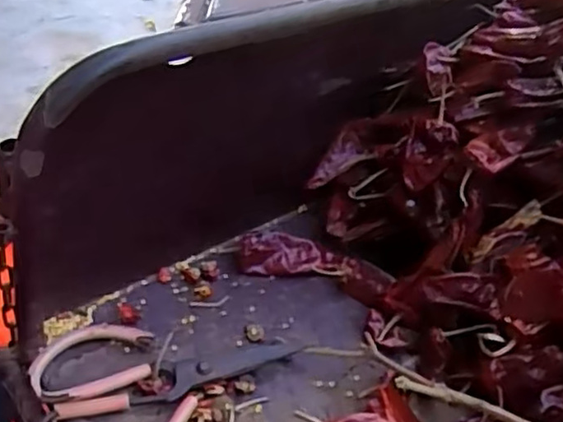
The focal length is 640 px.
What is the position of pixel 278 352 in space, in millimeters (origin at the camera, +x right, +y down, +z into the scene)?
(-3, 102, 486)

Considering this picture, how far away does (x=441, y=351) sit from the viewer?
49.9 centimetres

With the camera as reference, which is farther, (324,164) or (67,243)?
(324,164)

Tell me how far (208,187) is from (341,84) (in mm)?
150

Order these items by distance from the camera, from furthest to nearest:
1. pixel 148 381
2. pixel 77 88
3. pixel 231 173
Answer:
1. pixel 231 173
2. pixel 148 381
3. pixel 77 88

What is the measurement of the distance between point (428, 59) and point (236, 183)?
201 millimetres

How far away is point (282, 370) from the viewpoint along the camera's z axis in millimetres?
493

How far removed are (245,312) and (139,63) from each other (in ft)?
0.780

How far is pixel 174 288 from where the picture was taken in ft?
1.756

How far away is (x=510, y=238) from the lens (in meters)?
0.525

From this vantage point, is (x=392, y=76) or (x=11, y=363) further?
(x=392, y=76)

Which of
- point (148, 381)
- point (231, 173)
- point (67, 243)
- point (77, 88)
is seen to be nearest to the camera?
point (77, 88)

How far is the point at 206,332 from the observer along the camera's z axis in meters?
0.511

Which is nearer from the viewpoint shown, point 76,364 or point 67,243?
point 76,364

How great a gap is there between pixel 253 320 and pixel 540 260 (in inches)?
8.70

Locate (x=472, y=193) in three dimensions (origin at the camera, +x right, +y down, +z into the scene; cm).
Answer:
(14.8, -1.5, 52.5)

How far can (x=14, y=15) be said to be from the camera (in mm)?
1764

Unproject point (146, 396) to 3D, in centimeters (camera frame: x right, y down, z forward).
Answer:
(-9.3, 12.5, 44.3)

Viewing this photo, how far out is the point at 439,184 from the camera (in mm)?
549

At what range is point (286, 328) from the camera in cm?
52.6

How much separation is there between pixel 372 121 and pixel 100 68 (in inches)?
12.29

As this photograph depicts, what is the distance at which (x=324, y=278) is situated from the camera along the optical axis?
57.2 cm

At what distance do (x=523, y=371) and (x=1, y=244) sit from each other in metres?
0.364
